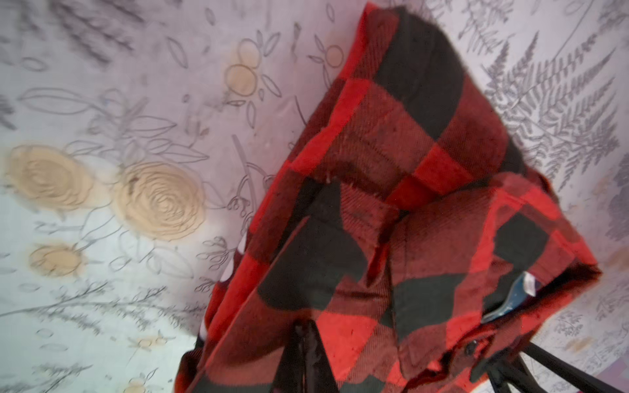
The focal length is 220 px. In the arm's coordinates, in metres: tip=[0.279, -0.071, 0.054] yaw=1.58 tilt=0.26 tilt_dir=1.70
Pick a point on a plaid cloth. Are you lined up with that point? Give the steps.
Plaid cloth: at (407, 215)
Where the gripper would land: (284, 258)
Error right in the picture ≈ 0.051 m
Error up in the picture ≈ 0.041 m
Picture right, in the arm's axes = (cos(yaw), sin(yaw)) = (cos(1.58), sin(1.58)) = (-0.009, 1.000)
Picture up, in the arm's axes = (-sin(yaw), cos(yaw)) = (-1.000, -0.009)
Move = error right × picture right + error up × picture up = 0.051 × (-0.009, 1.000) + 0.041 × (-1.000, -0.009) = (-0.041, 0.051) m
Goal = tip + move = (0.279, -0.071) + (-0.041, 0.051) = (0.238, -0.020) m
Length of the move = √((-0.041)² + 0.051²) = 0.065 m
Lined up (within 0.02 m)? 0.065 ≥ 0.02, so no
